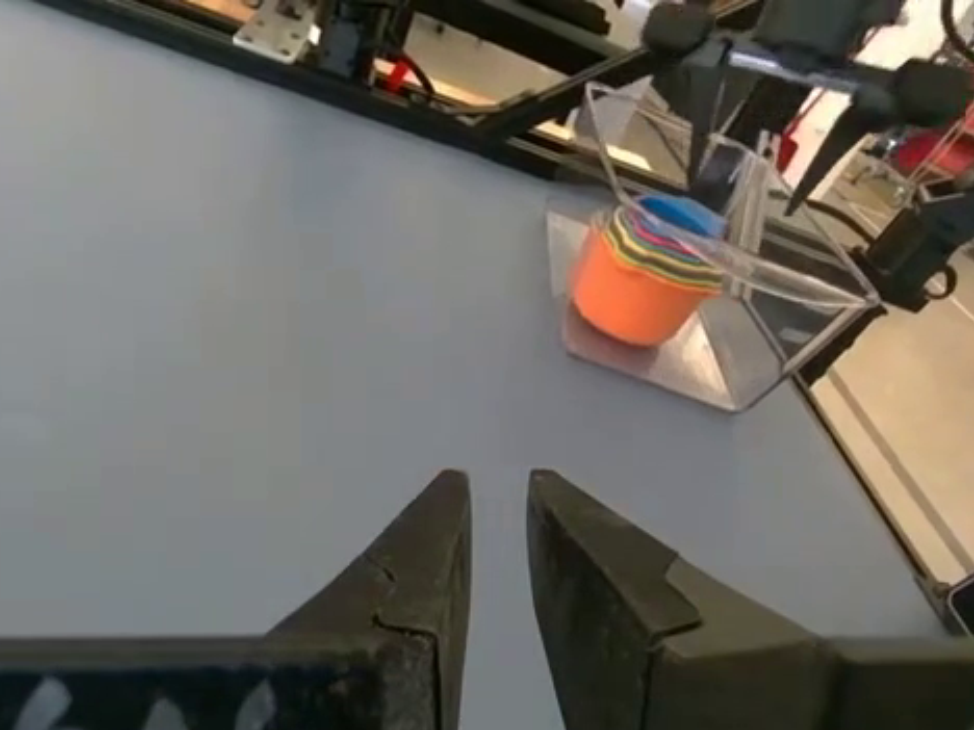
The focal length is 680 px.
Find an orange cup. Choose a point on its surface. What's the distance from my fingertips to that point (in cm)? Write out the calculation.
Where the fingertips would meet: at (501, 499), depth ≈ 11.0 cm
Orange cup: at (633, 304), depth ≈ 38.6 cm
Ahead = object depth - fingertip depth = 38.6 - 11.0 = 27.6 cm
Right of the fingertips ≈ 10.2 cm
Down from the fingertips ≈ -6.3 cm
Distance = sqrt(ahead^2 + right^2 + down^2) = sqrt(27.6^2 + 10.2^2 + (-6.3)^2) = 30.1 cm
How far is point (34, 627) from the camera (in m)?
0.190
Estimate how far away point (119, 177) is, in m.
0.368
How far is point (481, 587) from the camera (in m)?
0.254
